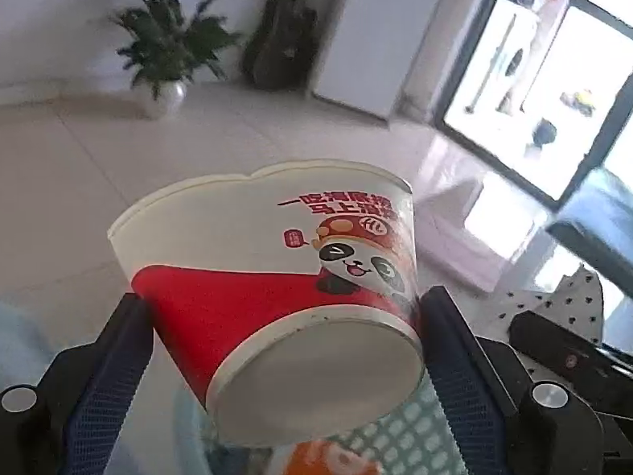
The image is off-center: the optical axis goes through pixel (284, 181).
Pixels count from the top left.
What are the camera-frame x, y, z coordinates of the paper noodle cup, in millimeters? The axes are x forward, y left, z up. (99, 2, -21)
